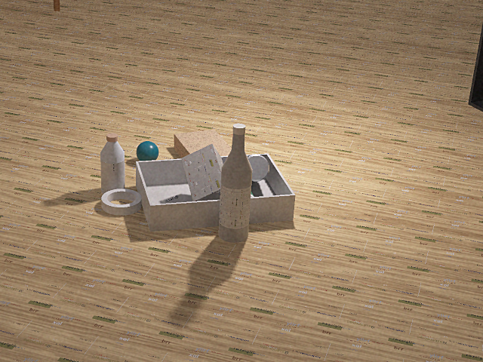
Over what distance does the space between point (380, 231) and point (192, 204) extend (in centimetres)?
49.6

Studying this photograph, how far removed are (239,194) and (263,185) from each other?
0.35 metres

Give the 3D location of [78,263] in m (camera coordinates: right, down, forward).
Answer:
(-0.384, 0.195, 2.030)

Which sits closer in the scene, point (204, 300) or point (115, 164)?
point (204, 300)

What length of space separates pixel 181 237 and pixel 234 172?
0.23 m

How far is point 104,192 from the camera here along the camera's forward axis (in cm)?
233.9

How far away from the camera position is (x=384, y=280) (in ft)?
6.67

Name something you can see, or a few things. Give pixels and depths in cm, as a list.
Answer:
- ball (147, 151): 249.3 cm
- box (204, 173): 225.0 cm

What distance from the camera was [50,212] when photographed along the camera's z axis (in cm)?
224.4

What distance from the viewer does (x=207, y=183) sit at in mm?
2225

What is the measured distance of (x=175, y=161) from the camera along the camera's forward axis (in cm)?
239.5

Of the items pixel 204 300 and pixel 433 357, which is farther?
pixel 204 300

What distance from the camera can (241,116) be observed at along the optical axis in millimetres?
2899

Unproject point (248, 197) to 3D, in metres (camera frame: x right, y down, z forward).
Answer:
(0.018, 0.040, 2.115)

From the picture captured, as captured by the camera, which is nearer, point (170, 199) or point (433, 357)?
point (433, 357)

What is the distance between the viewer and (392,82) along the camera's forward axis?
3280 mm

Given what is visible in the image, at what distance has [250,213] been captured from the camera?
223.1cm

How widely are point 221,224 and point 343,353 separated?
20.38 inches
